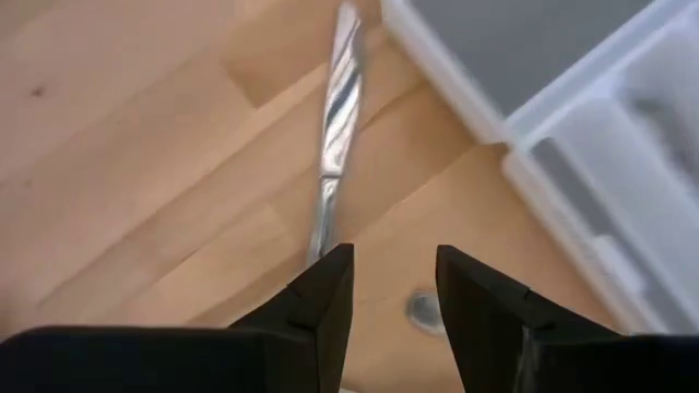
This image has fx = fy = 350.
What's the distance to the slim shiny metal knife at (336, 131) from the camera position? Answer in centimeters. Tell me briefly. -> Measured from the camera, the slim shiny metal knife at (336, 131) is 20.6 centimeters away.
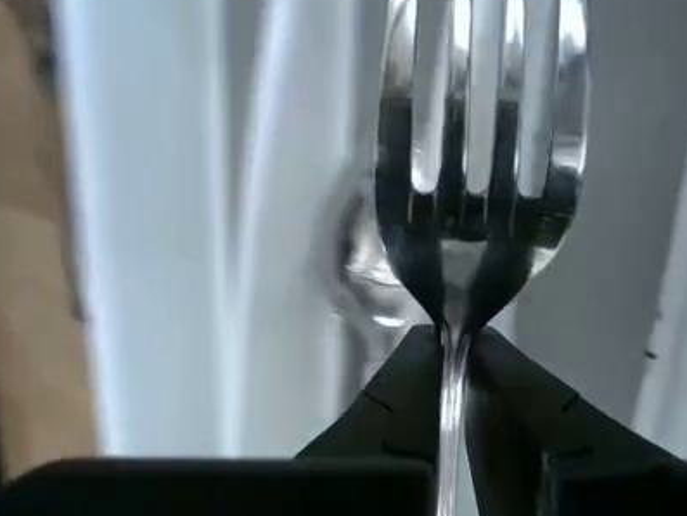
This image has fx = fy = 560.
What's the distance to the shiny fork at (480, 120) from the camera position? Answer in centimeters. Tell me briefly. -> Measured from the camera, the shiny fork at (480, 120) is 9.3 centimeters away.
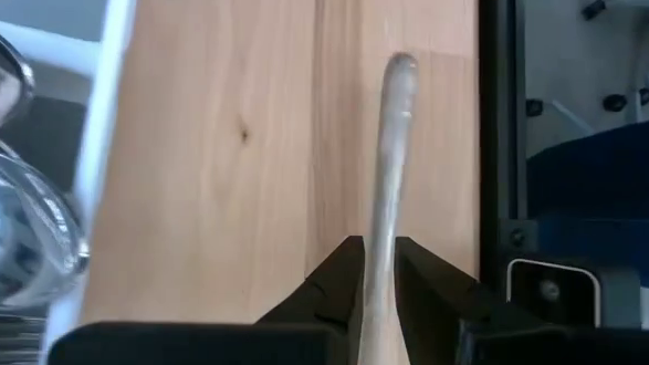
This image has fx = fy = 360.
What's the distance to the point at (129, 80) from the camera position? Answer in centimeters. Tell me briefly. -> Measured from the camera, the point at (129, 80) is 14.5 centimeters away.
